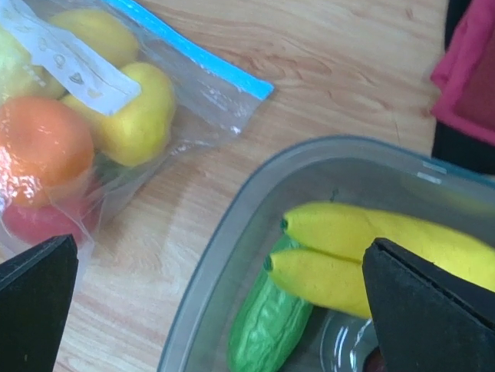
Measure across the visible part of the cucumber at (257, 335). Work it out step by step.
Physical span ~ 4.5 cm
Opposite edges: (233, 322), (290, 354)
Span in the image = sqrt((290 - 233)**2 + (354 - 322)**2) = 65 px
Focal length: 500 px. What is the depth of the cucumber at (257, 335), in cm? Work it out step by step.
Distance from the camera = focal length * physical span / span in the image = 500 * 4.5 / 65 = 34.6 cm
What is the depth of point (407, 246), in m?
0.317
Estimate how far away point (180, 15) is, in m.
0.442
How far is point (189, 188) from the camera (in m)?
0.413
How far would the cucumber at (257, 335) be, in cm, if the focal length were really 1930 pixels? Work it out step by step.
Distance from the camera = focal length * physical span / span in the image = 1930 * 4.5 / 65 = 133.6 cm
